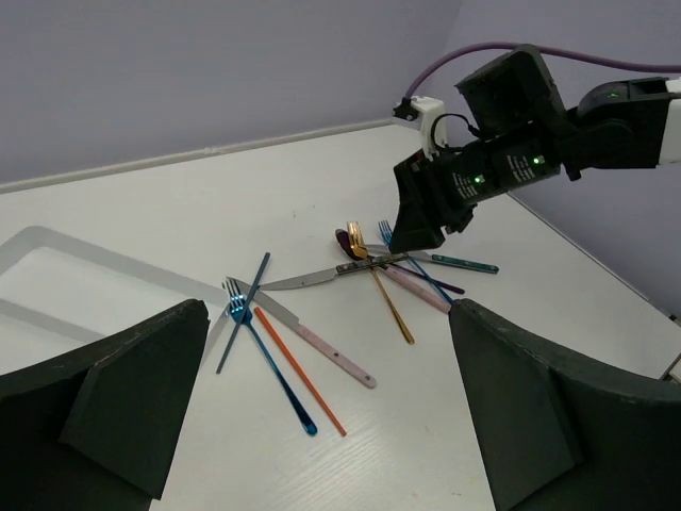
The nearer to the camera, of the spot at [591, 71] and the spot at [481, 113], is the spot at [481, 113].
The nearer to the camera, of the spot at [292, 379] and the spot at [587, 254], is the spot at [292, 379].
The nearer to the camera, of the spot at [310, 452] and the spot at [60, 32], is the spot at [310, 452].
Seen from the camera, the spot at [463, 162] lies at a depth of 41.6cm.
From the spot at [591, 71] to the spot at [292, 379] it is 72.3cm.
